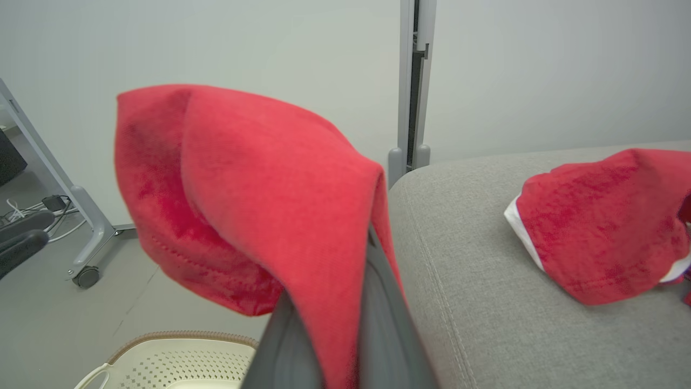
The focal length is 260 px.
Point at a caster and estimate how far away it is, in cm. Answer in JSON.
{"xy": [87, 277], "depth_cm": 73.7}
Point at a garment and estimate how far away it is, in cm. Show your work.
Pixel: (598, 214)
Opposite edges: (592, 162), (625, 298)
Size in pixels = √((625 − 592)² + (298 − 162)²) = 140 px
True size ≈ 11.1 cm
Depth = focal length × true size / size in pixels = 260 × 11.1 / 140 = 20.6 cm
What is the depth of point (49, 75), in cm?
57.9
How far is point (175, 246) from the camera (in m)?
0.089
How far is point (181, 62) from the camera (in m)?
0.591
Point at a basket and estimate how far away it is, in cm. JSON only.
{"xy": [174, 360], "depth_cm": 47.6}
